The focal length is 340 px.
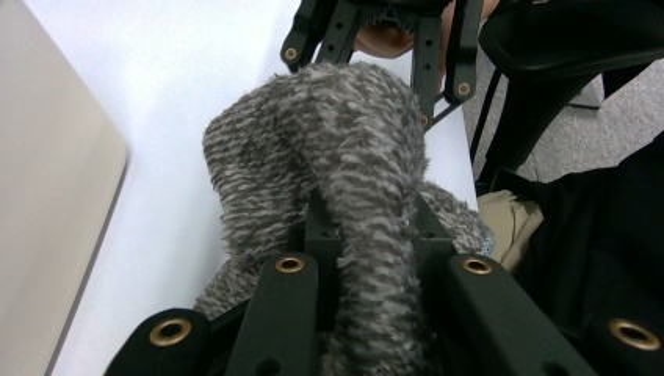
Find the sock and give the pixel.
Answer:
[328,171]

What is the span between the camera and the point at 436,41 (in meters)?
0.148

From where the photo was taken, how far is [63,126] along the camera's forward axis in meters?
0.203

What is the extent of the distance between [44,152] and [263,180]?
0.169 meters

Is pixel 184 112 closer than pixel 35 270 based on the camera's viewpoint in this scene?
No

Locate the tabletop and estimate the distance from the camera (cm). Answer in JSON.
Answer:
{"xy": [157, 94], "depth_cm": 31.7}

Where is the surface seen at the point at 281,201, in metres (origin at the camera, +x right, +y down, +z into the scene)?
(-0.015, 0.004, 0.098)

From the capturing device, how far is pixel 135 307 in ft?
0.754

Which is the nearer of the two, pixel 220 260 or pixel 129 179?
pixel 220 260

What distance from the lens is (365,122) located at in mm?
81

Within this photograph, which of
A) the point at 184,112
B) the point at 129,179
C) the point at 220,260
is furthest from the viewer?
the point at 184,112

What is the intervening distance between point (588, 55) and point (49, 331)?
0.499 metres

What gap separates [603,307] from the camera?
0.283 meters

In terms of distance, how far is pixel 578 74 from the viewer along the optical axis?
349 mm

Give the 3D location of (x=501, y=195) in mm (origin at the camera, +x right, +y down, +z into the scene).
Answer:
(211, 8, 421)

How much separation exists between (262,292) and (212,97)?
29.4 centimetres

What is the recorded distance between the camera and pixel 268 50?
13.83 inches

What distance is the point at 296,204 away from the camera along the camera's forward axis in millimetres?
98

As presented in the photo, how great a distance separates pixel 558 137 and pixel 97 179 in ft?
4.456
